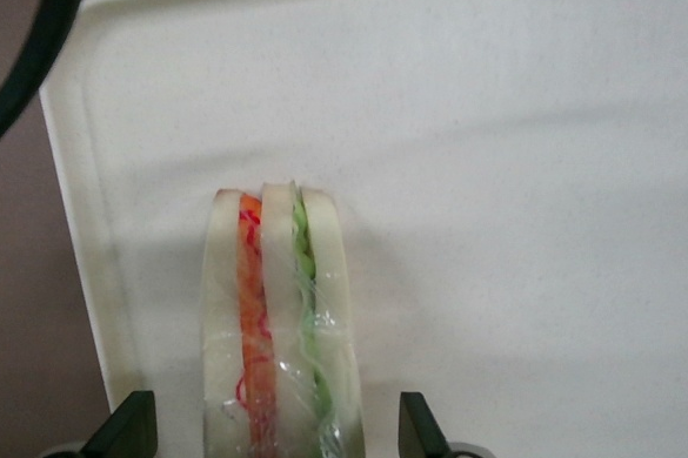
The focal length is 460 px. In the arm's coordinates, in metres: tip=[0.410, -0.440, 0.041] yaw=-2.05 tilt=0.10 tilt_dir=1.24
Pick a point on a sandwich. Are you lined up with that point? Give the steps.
Sandwich: at (278, 357)
Going straight down, the gripper lands at: (281, 402)
Gap right in the picture ~ 0.003 m
Gap up in the picture ~ 0.024 m
Picture right, in the arm's axes = (cos(yaw), sin(yaw)) = (cos(-2.05), sin(-2.05)) = (-0.461, -0.887)
Picture up, in the arm's axes = (-sin(yaw), cos(yaw)) = (0.887, -0.461)
Move = gap right * picture right + gap up * picture up = 0.003 * (-0.461, -0.887) + 0.024 * (0.887, -0.461) = (0.020, -0.014) m
Target = tip + move = (0.410, -0.440) + (0.020, -0.014) = (0.430, -0.454) m
Length of the move = sqrt(0.020**2 + (-0.014)**2) = 0.024 m
Lined up (within 0.02 m)? 0.024 >= 0.02, so no
